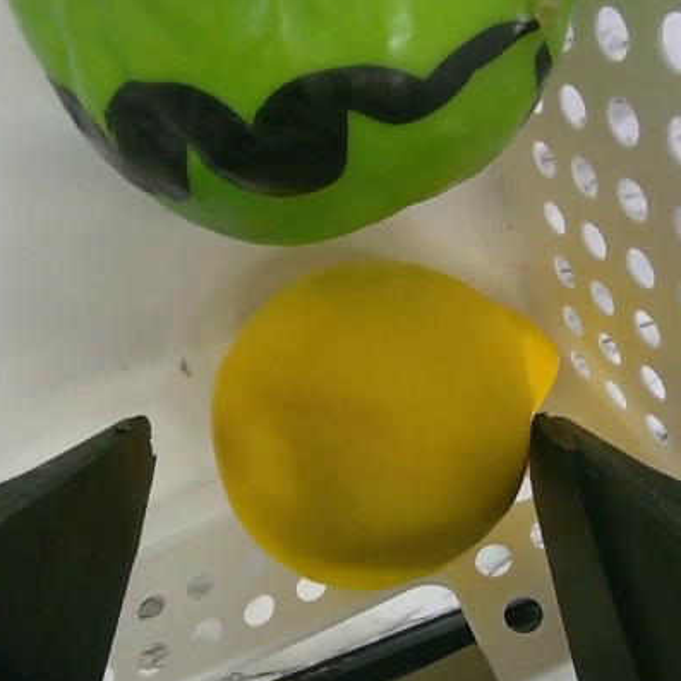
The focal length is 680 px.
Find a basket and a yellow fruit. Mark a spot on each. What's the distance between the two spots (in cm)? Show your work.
Basket: pixel (626, 223), depth ≈ 12.7 cm
Yellow fruit: pixel (378, 393), depth ≈ 12.5 cm
Offset in the image plane ≈ 5.7 cm
Depth offset = 12.7 − 12.5 = 0.2 cm
Straight-line distance = √(offset in the image plane² + depth offset²) = √(5.7² + 0.2²) = 5.7 cm
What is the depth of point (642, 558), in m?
0.090
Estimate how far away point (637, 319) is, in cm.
14.1
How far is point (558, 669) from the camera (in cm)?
14.0
